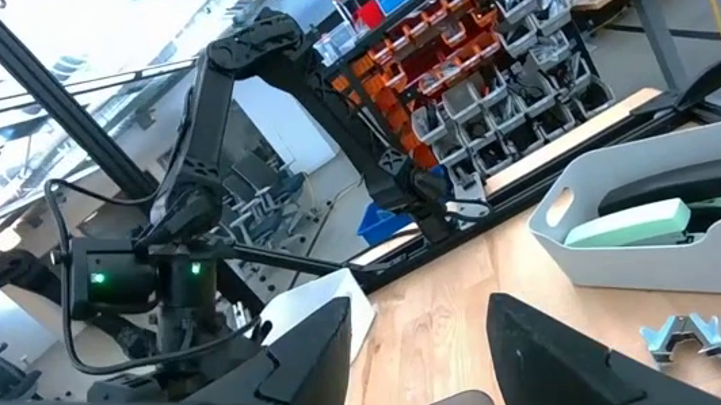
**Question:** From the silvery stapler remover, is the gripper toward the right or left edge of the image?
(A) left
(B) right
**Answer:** A

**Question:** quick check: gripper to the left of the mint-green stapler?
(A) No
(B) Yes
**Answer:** B

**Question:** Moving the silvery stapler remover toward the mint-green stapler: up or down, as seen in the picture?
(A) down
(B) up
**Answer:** B

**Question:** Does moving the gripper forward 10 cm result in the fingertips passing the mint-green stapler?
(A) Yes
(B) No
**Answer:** B

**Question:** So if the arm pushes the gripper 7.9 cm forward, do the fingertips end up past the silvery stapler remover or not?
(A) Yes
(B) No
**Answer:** B

